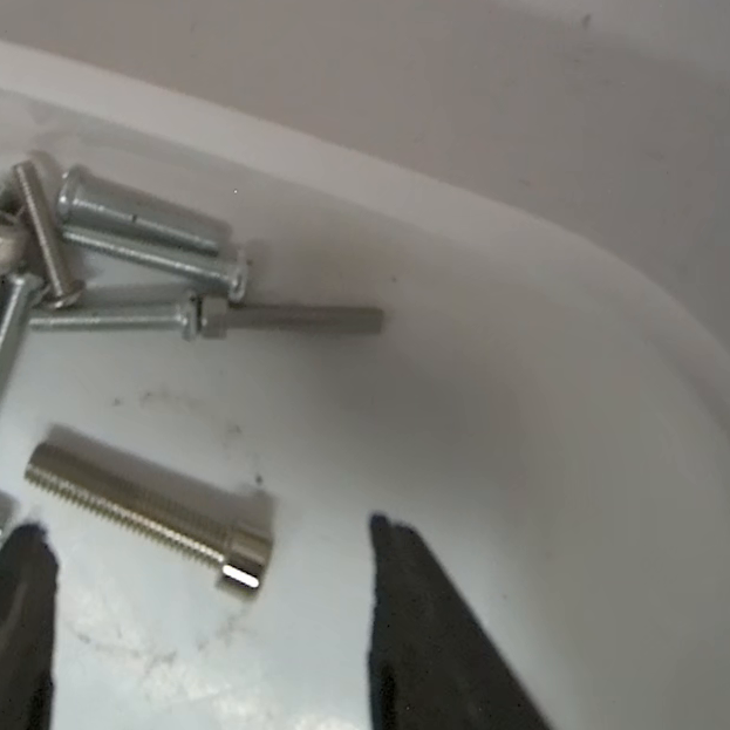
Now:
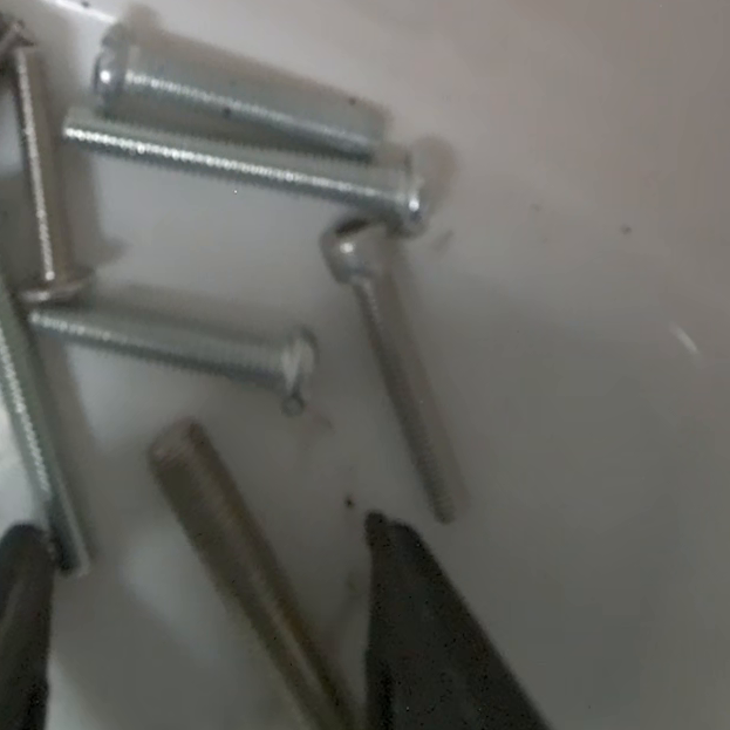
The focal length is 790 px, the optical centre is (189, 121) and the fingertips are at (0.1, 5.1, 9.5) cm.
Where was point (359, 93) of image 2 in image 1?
[210, 214]
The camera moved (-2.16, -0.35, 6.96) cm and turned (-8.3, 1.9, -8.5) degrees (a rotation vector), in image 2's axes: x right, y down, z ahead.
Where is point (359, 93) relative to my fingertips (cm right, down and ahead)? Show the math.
In image 1: (210, 214)
Lens distortion: small
Without the rotation = (210, 214) rotated by (8.3, -1.9, 8.5) degrees = (178, 100)
Parallax in x = 178 - 359 = -181 px
Pixels from centre = 178 - 189 = -11 px
Depth = (focal length * move right - pixels from centre * move ahead) / parallax = (790 * (-2.16) - (-11) * 6.96) / (-181) = (-1706.4 - (-76.56)) / (-181) = -1629.84 / (-181) = 9.0 cm
Right of the camera = (x - centre x) * depth / focal length = (359 - 189) * 9.0 / 790 = 1.9 cm
Down from the camera = (y - centre y) * depth / focal length = (93 - 121) * 9.0 / 790 = -0.3 cm
Offset = (right, down, depth) - fingertips = (1.9, -0.3, 9.0) - (0.1, 5.1, 9.5) = (1.8, -5.4, -0.5) cm
Would closing now pinch that exact spot? no
